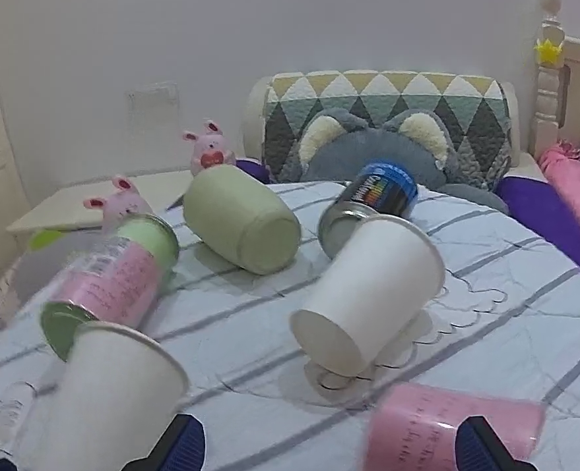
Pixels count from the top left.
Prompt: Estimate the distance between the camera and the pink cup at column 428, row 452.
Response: approx. 125 mm

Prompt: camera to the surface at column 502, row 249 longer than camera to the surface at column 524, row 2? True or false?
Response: false

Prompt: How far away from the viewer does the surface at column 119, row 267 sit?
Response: approx. 269 mm

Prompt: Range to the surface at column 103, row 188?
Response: approx. 1494 mm

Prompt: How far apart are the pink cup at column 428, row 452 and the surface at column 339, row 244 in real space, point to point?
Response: approx. 202 mm

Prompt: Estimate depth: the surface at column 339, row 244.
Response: approx. 314 mm

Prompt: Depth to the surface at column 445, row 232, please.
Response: approx. 360 mm

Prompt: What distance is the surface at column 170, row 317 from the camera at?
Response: approx. 298 mm

